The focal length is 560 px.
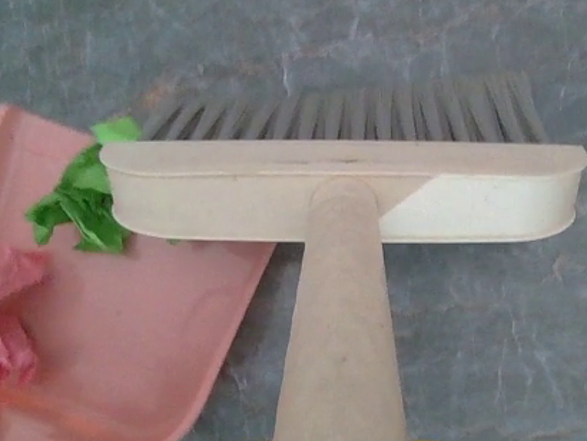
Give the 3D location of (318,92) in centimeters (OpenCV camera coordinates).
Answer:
(1.2, -5.6, 25.3)

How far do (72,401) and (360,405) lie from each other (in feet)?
0.676

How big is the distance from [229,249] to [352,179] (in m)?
0.096

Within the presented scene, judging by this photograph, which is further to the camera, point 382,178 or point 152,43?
point 152,43

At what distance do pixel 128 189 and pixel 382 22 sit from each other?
0.456ft

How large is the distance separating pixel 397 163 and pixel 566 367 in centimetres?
12.0

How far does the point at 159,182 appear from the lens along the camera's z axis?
17.6 centimetres

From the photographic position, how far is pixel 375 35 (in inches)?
9.86

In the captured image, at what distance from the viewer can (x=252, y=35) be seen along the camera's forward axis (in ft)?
0.860

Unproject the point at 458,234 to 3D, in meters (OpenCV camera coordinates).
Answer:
(0.052, 0.004, 0.173)

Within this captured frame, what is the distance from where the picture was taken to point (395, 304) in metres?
0.233

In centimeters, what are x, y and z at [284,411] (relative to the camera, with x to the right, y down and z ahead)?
(-0.2, 3.2, 9.3)

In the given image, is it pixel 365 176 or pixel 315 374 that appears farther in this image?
pixel 365 176

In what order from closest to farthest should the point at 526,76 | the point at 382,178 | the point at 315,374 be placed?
the point at 315,374
the point at 382,178
the point at 526,76

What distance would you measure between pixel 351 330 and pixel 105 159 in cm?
11.3

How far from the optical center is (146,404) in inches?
9.72

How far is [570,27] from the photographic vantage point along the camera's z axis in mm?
234

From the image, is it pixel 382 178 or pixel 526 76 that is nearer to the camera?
pixel 382 178

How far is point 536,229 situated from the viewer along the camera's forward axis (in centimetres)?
17.2

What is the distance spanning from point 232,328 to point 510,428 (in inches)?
4.82

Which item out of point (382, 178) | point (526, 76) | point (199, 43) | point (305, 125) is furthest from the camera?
point (199, 43)

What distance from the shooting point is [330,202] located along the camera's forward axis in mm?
158

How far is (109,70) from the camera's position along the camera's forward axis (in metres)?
0.274
